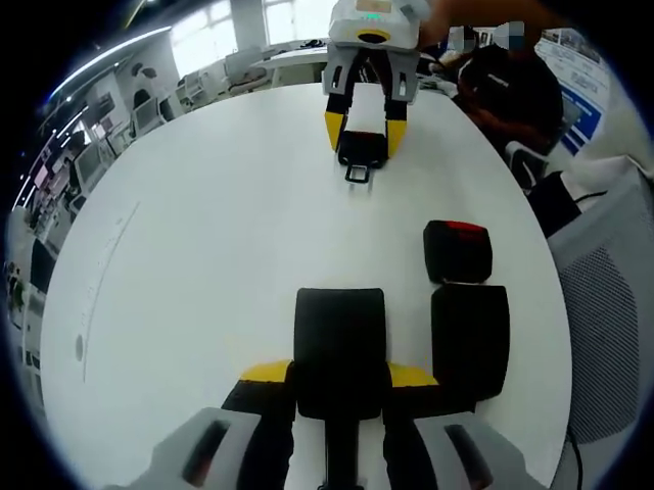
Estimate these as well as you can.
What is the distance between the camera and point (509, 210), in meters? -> 0.187m.
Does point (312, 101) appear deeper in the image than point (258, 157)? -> Yes.
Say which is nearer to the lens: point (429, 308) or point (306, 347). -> Point (306, 347).
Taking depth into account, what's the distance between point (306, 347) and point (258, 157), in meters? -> 0.239m.
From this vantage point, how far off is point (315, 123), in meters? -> 0.282m.
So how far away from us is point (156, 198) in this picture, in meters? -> 0.225m.
